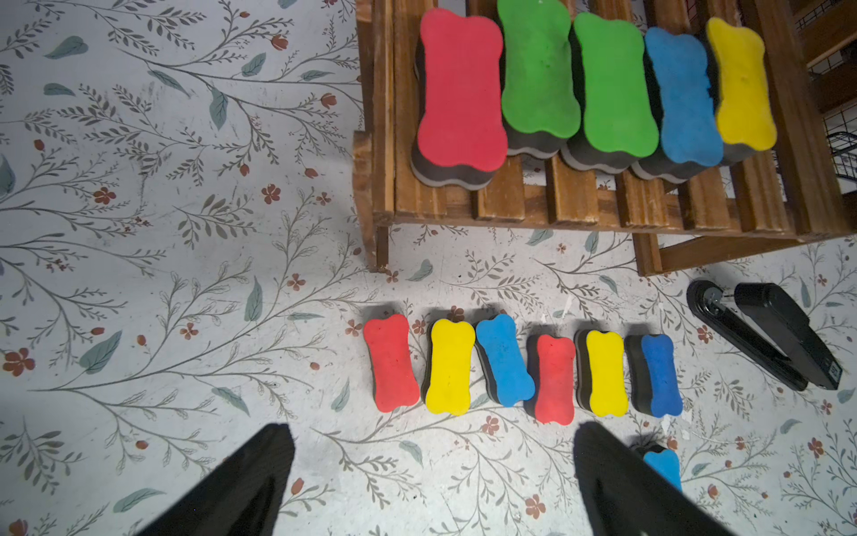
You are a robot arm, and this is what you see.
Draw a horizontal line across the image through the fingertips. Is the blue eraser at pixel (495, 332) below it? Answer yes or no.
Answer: no
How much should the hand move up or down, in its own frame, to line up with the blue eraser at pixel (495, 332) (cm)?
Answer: 7.9 centimetres down
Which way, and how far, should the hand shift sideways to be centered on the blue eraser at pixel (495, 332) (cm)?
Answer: 6.0 centimetres to the right
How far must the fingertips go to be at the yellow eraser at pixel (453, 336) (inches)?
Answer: 6.4 inches
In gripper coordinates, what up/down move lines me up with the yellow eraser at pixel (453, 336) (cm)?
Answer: 7.7 centimetres down
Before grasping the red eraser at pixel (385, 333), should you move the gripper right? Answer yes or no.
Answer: no
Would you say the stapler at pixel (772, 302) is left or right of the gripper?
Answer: right
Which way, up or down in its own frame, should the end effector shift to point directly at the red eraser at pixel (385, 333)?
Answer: down
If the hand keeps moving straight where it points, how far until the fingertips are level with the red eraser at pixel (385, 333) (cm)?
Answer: 13.5 centimetres
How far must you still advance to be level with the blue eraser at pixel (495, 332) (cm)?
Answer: 15.1 centimetres
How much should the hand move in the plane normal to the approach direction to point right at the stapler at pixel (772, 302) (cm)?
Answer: 31.1 centimetres to the right, 6.0 centimetres down
